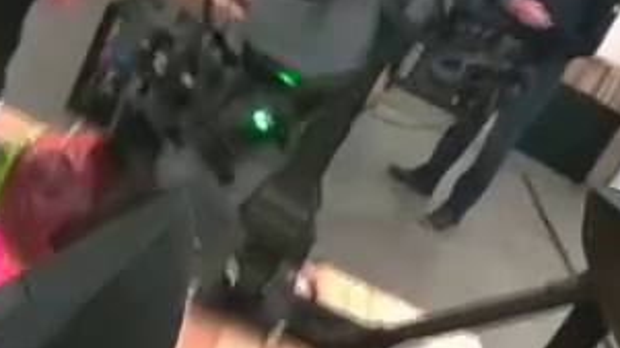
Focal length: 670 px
<question>Give the range difference of pixel <553, 233> relative to pixel <159, 38>.</question>
<answer>approx. 3.64 m</answer>
<question>closest to cam between pixel <390, 202> and pixel <532, 165>?</question>
<answer>pixel <390, 202></answer>
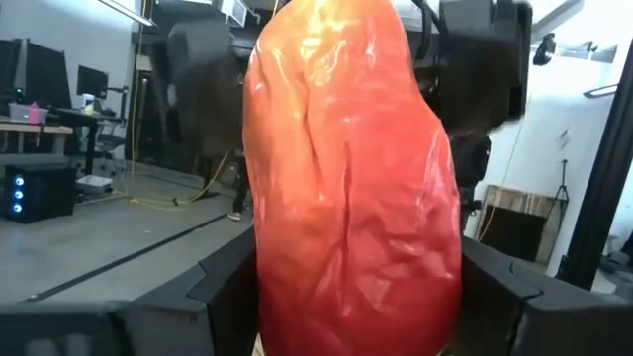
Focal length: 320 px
<question>Give the range difference of pixel <47, 76> relative to pixel <70, 310>.</question>
<answer>approx. 3.35 m</answer>
<question>closest to cam between pixel <505, 242> and pixel <168, 268>?</question>
<answer>pixel <168, 268></answer>
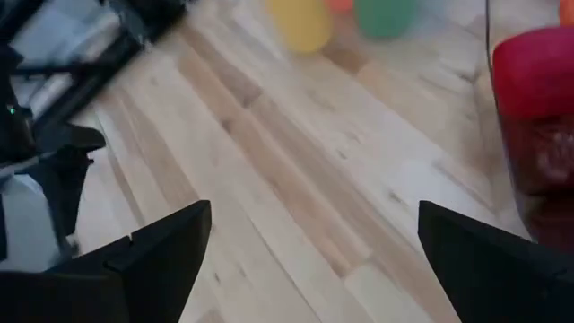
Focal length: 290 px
<question>Give the range difference of pixel <474, 20> relative to pixel <476, 199>.</question>
<answer>approx. 0.06 m</answer>
<question>closest to cam between pixel <16, 283> and pixel <497, 173>?</question>
<answer>pixel <16, 283></answer>
